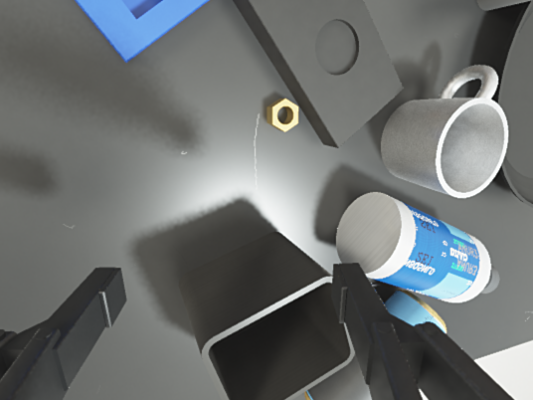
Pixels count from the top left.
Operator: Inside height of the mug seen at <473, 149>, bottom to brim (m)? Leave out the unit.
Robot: 0.055
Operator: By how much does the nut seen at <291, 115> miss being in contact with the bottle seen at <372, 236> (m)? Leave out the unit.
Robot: 0.083
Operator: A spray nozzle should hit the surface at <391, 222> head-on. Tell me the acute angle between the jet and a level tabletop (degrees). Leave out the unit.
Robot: 0
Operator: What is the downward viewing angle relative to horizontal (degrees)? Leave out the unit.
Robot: 62
